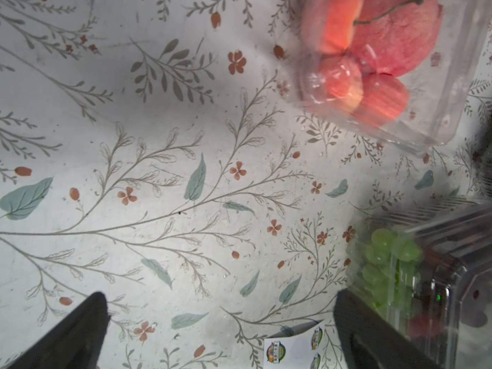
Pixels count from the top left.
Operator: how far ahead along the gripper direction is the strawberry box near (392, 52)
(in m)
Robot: Estimated 0.125 m.
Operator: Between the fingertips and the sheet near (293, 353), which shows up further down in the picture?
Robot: In the picture, the sheet near (293, 353) appears further down.
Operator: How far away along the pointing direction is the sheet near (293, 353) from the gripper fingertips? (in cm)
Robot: The sheet near (293, 353): 7.1 cm.
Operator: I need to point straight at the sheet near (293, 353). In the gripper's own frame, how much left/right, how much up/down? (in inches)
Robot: Shift 3.0 in right and 7.0 in down.
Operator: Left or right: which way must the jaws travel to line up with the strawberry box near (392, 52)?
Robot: Right for the strawberry box near (392, 52).
